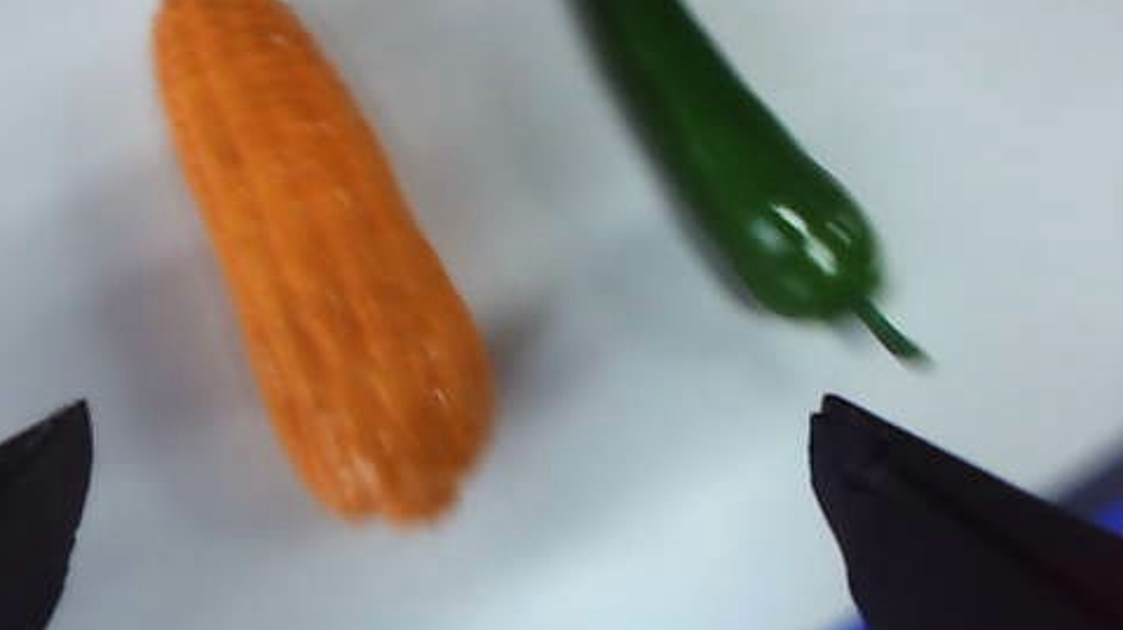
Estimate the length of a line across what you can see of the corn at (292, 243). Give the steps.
Actual size ≈ 4.0 cm
Endpoints: (222, 274), (403, 197)
Size in the image = √((403 - 222)² + (274 - 197)²) = 197 px
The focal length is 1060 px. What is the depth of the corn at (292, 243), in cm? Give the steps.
Distance from the camera = focal length × actual size / size in the image = 1060 × 4.0 / 197 = 21.5 cm
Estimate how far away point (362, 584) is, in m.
0.249
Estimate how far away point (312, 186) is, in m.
0.212
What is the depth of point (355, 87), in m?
0.278
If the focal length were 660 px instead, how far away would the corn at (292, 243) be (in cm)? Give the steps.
Distance from the camera = focal length × actual size / size in the image = 660 × 4.0 / 197 = 13.4 cm
